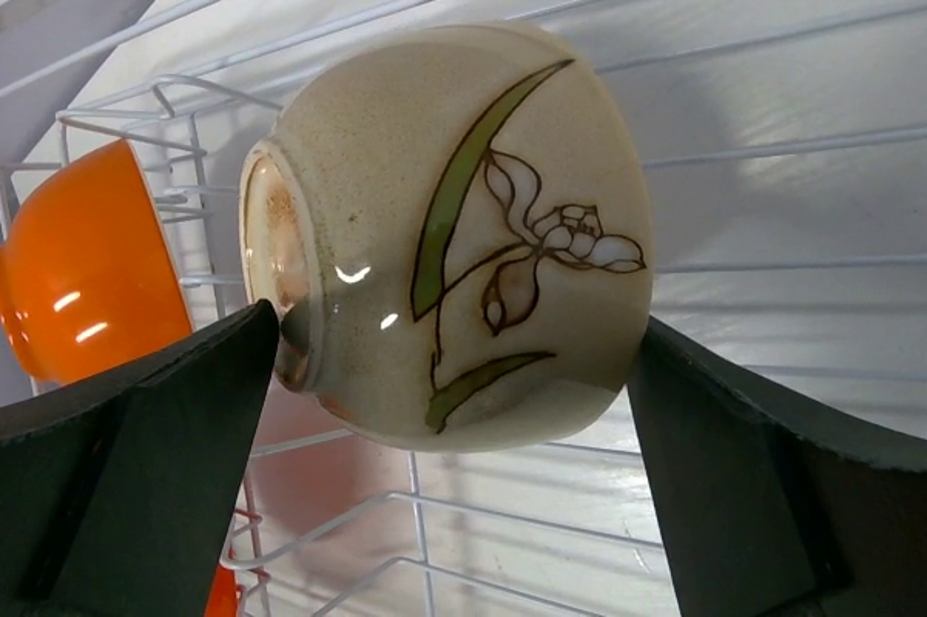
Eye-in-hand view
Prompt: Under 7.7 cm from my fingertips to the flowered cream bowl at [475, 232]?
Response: Yes.

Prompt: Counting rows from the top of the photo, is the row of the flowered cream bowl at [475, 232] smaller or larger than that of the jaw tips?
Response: Smaller.

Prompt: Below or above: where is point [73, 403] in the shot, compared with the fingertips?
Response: Below.

